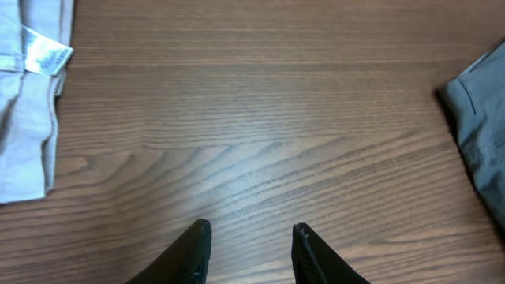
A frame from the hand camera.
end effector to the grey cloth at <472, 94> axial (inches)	9.7
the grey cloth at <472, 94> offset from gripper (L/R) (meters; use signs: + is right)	+0.278
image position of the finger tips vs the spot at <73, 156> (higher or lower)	lower
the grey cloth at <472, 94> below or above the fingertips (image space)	above
